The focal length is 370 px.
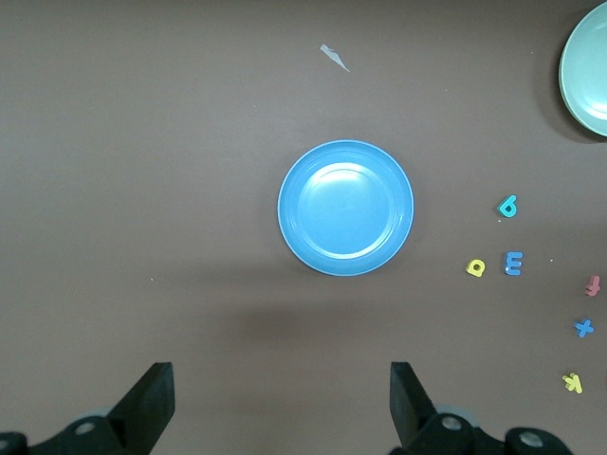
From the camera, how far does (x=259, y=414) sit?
0.587 metres

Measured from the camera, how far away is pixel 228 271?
0.561 meters

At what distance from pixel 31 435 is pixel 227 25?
27.52 inches

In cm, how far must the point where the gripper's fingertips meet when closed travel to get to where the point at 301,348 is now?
43.1

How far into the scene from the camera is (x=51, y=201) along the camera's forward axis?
541mm

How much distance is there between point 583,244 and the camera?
577 mm

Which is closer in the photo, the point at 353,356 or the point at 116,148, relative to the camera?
the point at 116,148

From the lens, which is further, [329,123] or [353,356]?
[353,356]

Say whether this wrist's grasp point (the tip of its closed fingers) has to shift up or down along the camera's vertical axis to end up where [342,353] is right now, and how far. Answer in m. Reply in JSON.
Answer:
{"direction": "down", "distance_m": 0.130}

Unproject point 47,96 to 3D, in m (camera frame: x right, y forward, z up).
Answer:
(-0.373, 0.525, 0.196)

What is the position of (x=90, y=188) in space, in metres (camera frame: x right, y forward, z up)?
(-0.320, 0.541, 0.065)

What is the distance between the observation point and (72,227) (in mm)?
546

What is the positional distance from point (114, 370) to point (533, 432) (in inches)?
24.34

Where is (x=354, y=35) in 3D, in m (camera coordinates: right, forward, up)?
(0.070, 0.532, 0.286)

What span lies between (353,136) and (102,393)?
1.833ft

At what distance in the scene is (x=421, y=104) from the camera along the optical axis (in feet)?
1.790

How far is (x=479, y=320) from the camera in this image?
58.4 cm

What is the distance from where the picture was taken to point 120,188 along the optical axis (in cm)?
54.2

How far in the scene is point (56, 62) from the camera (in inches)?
20.50

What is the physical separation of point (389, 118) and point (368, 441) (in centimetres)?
51.5

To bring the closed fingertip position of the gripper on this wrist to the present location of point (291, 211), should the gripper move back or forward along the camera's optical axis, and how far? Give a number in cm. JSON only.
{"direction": "forward", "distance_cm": 37.6}

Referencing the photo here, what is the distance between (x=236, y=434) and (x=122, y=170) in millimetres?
450

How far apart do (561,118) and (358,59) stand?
0.322m

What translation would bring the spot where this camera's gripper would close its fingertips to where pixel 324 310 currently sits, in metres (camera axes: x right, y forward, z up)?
(0.039, 0.408, -0.060)
